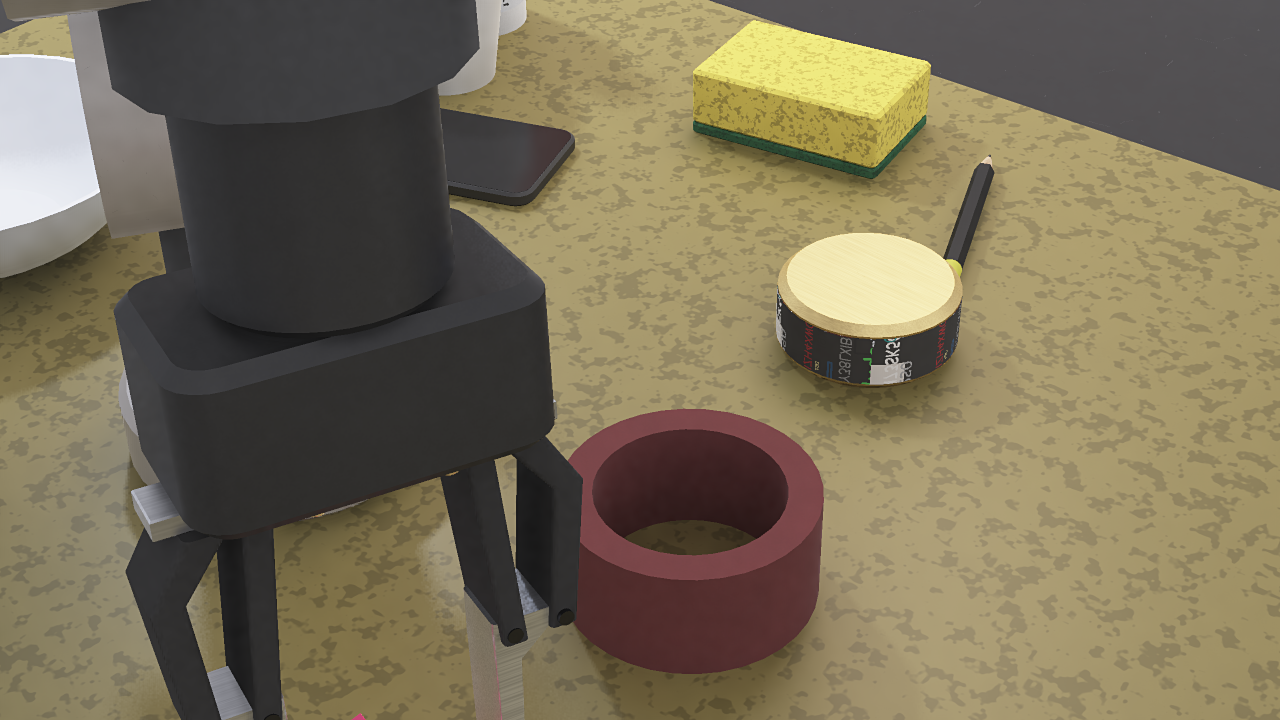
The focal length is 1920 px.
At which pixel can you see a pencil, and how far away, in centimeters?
(969, 215), 97.2 centimeters

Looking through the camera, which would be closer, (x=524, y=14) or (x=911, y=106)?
(x=911, y=106)

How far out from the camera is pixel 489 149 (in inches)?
40.84

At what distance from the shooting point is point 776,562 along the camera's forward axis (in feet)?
2.322

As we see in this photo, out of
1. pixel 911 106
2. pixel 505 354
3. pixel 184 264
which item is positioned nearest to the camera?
pixel 505 354

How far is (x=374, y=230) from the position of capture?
0.416 m

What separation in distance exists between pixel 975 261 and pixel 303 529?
1.202 ft

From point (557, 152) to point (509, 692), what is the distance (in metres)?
0.554

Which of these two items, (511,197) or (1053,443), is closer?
(1053,443)

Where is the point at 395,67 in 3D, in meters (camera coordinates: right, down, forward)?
(-0.050, -0.060, 0.392)

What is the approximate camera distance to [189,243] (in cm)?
43.2

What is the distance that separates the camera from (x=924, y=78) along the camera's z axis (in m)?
1.045

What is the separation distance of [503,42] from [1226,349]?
0.483m

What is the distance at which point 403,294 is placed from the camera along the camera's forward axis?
428 millimetres

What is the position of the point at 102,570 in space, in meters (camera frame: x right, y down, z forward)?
(-0.219, 0.086, 0.779)

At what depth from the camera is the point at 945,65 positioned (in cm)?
311.0

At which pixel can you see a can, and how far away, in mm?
(868, 310), 861 mm

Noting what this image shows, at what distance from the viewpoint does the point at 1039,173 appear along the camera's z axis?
1025 mm

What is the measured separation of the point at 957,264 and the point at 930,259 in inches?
1.83
